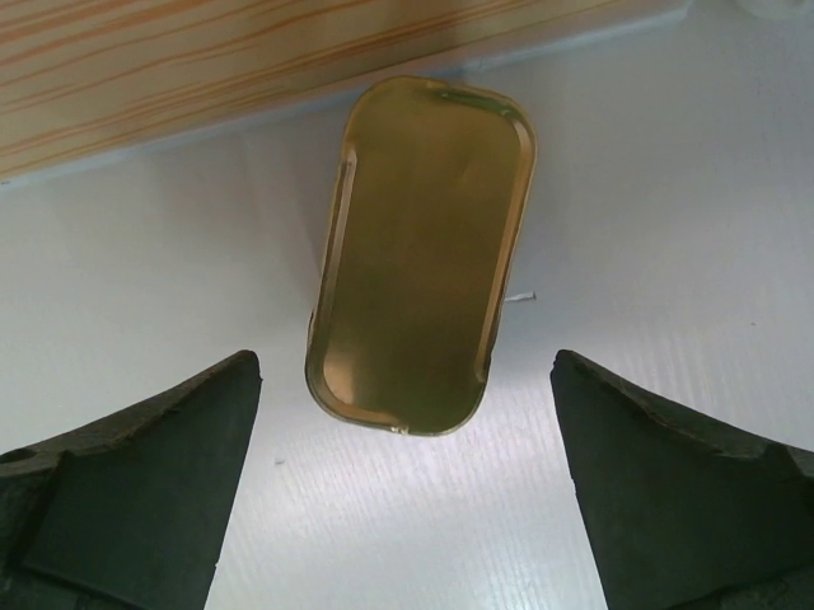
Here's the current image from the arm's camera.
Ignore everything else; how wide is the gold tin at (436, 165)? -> Roughly 4.9 centimeters.
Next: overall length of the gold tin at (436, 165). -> Roughly 9.4 centimeters.
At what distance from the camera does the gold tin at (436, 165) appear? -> Roughly 12.9 centimeters.
